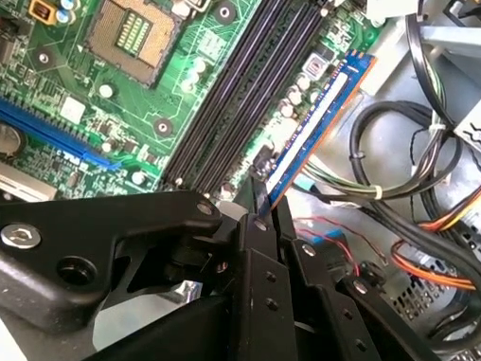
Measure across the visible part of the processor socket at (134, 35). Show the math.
True span ≈ 4.1 cm
Edges: (98, 15), (168, 53)
Apparent span = √((168 - 98)² + (53 - 15)²) = 80 px
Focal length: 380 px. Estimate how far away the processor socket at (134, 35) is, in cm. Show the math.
Depth = focal length · true span / apparent span = 380 · 4.1 / 80 = 19.5 cm
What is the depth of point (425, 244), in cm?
22.1
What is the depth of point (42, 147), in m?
0.236
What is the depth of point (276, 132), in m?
0.228
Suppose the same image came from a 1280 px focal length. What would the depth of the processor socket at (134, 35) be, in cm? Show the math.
Depth = focal length · true span / apparent span = 1280 · 4.1 / 80 = 65.6 cm
